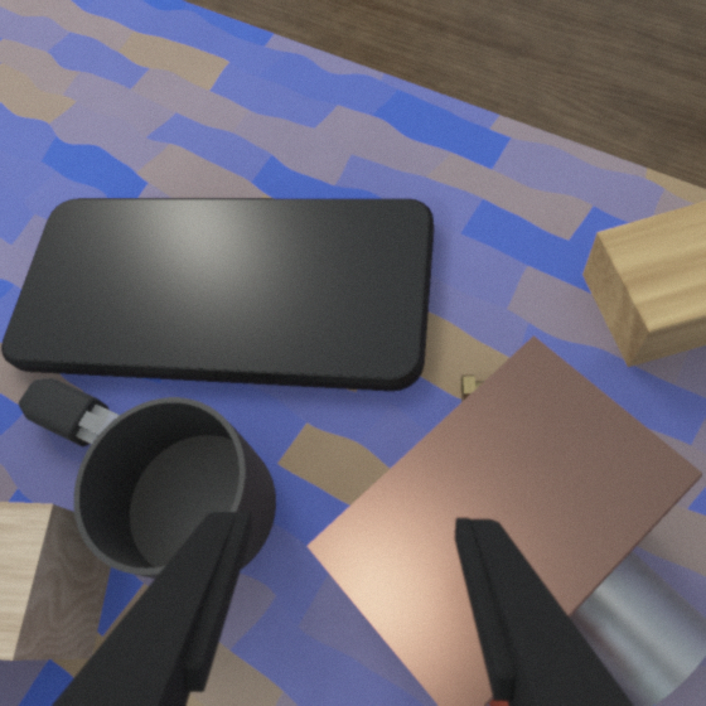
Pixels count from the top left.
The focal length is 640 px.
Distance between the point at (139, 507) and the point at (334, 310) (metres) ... 0.09
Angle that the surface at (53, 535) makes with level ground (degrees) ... 90
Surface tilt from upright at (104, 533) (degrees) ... 0
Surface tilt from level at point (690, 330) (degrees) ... 90
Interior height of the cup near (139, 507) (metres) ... 0.03
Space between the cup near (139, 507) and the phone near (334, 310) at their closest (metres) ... 0.02
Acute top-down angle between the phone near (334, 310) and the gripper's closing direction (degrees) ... 5
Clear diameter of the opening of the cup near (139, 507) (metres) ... 0.04
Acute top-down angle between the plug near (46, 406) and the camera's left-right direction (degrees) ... 25
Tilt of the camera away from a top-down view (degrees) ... 26
